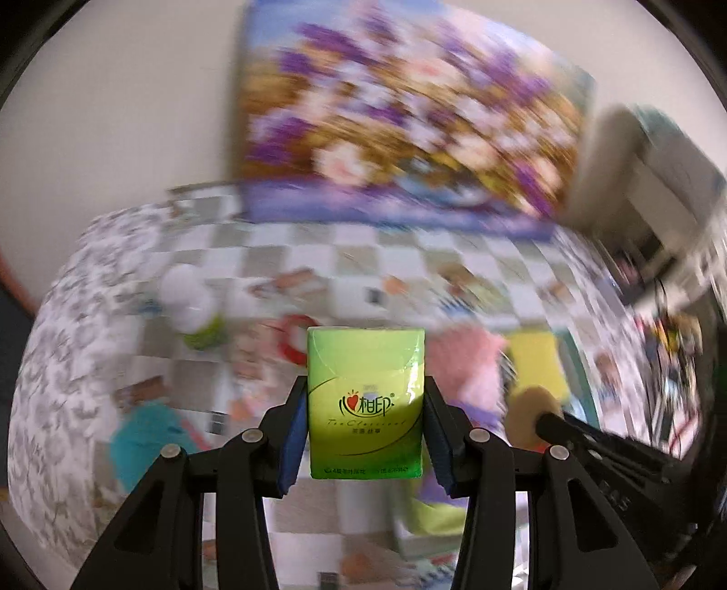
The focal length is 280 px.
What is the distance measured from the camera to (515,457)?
6.9 centimetres

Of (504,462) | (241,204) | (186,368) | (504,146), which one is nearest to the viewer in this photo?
(504,462)

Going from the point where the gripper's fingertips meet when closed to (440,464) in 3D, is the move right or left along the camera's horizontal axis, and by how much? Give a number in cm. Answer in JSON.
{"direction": "right", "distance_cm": 2.6}

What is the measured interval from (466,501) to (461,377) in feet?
0.401

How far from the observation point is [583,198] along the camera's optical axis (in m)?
0.494

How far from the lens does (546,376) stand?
10.67 inches

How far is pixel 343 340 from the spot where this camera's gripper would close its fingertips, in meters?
0.034

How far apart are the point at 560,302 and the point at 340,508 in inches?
18.12

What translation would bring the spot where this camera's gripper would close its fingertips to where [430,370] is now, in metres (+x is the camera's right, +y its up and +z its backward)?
(0.062, -0.018, -0.112)

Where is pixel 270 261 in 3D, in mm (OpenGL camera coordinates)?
(-132, 72, -381)

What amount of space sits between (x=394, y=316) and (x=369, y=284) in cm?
5.7

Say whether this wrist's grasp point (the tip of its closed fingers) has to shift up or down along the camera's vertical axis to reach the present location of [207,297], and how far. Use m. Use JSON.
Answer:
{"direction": "up", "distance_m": 0.049}

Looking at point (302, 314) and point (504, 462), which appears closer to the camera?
point (504, 462)

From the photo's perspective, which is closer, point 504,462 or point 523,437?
point 504,462

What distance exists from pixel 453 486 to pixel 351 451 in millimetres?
48

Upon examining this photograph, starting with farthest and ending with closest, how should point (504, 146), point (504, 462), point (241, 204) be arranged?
point (241, 204), point (504, 146), point (504, 462)

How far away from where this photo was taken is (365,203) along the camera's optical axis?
0.419m

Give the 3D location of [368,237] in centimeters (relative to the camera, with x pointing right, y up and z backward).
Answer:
(1.0, 11.7, -42.5)

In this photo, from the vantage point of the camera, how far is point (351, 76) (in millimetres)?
285

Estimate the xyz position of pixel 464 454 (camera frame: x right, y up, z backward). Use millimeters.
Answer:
(31, -43, -72)

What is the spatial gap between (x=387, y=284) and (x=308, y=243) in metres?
0.135

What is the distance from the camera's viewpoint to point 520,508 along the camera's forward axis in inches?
8.78

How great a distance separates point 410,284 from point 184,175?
0.488 meters

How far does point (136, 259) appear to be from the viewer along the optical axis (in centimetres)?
36.1

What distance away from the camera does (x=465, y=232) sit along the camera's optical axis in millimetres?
463

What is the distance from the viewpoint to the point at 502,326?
0.361 meters
